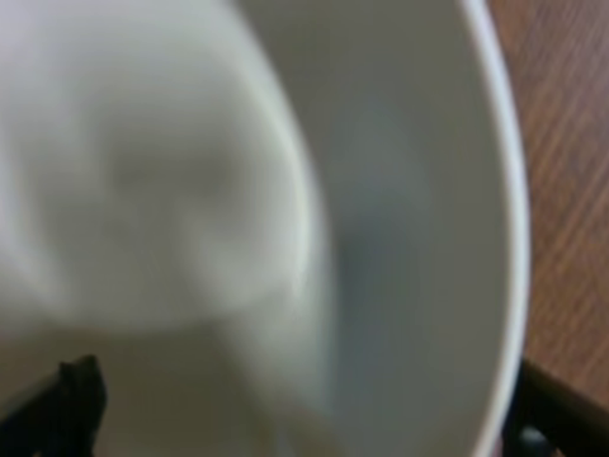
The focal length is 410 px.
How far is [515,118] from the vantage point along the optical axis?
9.3 cm

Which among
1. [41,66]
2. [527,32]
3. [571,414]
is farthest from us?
[41,66]

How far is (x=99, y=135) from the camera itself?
113 millimetres

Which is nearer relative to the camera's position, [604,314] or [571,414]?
[571,414]

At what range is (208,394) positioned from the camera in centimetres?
12.8

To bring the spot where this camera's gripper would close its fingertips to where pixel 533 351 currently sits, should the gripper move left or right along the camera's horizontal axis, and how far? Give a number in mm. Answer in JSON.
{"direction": "right", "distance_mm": 62}

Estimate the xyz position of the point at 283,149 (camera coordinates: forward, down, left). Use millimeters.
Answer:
(105, -20, 5)

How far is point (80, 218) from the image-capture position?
121 millimetres

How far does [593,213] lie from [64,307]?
0.15 meters

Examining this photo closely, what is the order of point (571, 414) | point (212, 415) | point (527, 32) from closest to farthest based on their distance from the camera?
1. point (571, 414)
2. point (527, 32)
3. point (212, 415)

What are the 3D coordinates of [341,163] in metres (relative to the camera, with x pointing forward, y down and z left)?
(0.101, -0.016, -0.009)

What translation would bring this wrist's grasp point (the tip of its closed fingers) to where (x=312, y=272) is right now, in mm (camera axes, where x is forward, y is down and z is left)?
(15, -23, -6)

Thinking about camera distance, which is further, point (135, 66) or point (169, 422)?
point (169, 422)

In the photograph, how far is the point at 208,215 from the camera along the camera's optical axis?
114 mm

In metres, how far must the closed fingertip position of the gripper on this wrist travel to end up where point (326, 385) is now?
0.02

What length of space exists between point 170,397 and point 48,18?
0.12m

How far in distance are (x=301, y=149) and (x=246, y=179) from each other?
17 millimetres

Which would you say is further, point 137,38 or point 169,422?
point 169,422

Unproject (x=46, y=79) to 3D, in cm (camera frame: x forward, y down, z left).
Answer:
(10.9, -4.1, 7.1)

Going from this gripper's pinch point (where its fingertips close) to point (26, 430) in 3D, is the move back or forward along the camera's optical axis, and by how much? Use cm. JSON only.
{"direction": "back", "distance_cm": 2.5}

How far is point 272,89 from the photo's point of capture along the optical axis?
0.10 metres

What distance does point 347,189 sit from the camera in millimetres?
103

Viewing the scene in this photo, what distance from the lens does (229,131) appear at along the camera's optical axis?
0.11 metres

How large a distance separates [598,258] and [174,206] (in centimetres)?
10.7

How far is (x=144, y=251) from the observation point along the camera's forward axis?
0.12 metres

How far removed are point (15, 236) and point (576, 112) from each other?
0.15 meters
